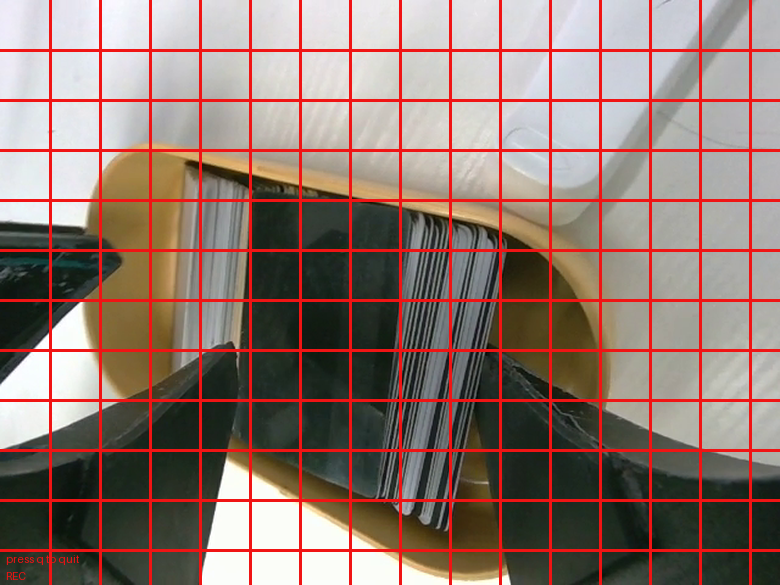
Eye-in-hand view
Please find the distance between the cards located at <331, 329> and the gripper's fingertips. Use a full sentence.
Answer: From the end effector fingertips to the cards located at <331, 329> it is 9 millimeters.
